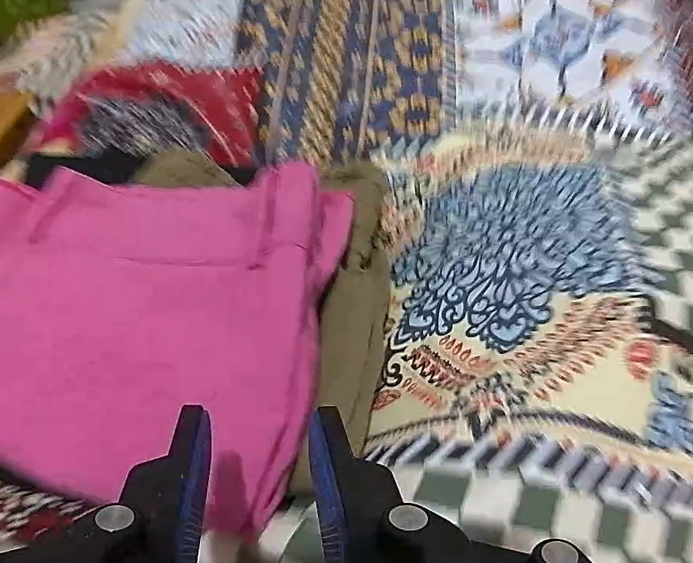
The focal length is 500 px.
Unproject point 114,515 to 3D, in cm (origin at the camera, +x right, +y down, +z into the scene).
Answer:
(-3.7, 3.9, 7.0)

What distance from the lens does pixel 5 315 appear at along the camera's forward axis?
0.714ft

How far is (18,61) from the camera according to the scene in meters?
0.64

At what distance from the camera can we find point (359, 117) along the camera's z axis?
37.7 cm

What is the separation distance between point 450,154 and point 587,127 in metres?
0.10

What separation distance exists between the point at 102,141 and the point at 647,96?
0.42 metres

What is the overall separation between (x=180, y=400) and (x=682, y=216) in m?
0.23

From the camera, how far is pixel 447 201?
0.897ft

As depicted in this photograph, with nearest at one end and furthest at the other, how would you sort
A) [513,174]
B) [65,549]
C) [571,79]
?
[65,549] < [513,174] < [571,79]

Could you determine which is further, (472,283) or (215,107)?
(215,107)

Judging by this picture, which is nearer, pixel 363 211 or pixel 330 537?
pixel 330 537

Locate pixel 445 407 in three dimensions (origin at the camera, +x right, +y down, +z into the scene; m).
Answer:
(0.035, 0.042, 0.166)

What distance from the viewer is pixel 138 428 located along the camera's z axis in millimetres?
165

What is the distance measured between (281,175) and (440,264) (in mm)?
85

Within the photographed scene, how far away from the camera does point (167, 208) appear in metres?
0.25

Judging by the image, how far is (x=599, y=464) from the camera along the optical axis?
133 millimetres

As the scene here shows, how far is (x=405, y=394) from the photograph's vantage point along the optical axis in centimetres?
19.1

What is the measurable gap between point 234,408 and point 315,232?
0.08 m

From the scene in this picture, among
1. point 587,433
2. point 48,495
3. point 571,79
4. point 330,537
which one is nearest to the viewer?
point 330,537

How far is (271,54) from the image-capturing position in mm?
400

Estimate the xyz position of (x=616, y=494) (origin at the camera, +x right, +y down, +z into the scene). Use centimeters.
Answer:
(8.6, 6.2, 12.9)

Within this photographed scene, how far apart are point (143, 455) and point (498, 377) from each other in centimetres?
12.6

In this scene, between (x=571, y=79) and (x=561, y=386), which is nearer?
(x=561, y=386)
